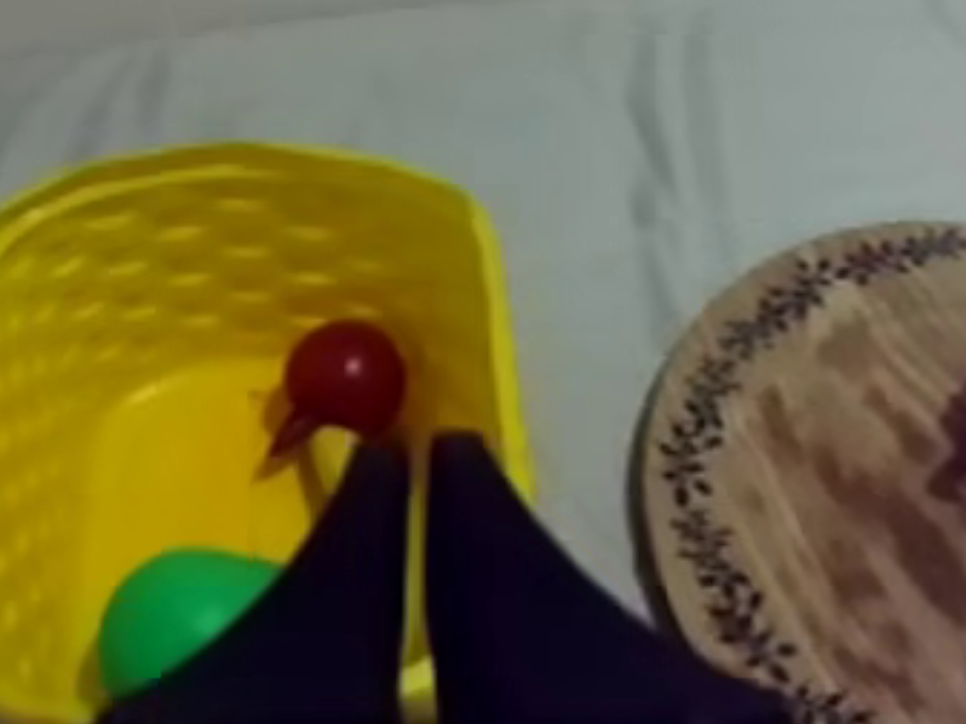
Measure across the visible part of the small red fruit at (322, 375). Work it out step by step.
Physical size ~ 3.7 cm
Endpoints: (309, 332), (338, 425)
Size in the image = sqrt((338 - 309)**2 + (425 - 332)**2) = 97 px
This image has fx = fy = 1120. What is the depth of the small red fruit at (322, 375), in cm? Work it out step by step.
Depth = focal length * physical size / size in the image = 1120 * 3.7 / 97 = 42.7 cm
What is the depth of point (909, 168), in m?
0.53
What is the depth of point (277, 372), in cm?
46.0
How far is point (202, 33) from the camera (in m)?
0.68
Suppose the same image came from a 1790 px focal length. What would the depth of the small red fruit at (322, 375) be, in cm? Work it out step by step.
Depth = focal length * physical size / size in the image = 1790 * 3.7 / 97 = 68.3 cm
